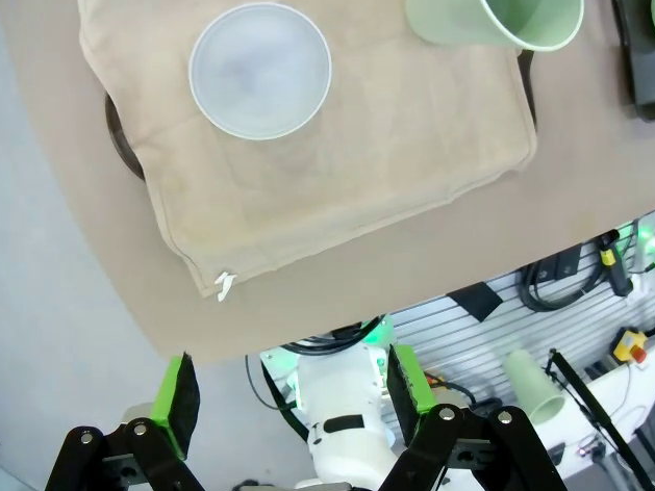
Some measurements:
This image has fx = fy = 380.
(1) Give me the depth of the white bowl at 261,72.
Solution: Looks like 316 millimeters.
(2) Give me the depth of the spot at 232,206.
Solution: Looks like 368 millimeters.
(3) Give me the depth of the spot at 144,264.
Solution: Looks like 401 millimeters.
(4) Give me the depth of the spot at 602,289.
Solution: Looks like 683 millimeters.
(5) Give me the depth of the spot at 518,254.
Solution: Looks like 443 millimeters.
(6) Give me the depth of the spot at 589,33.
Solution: Looks like 322 millimeters.
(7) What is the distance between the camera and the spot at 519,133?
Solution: Estimated at 350 millimeters.
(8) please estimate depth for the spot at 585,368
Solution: Estimated at 801 millimeters.
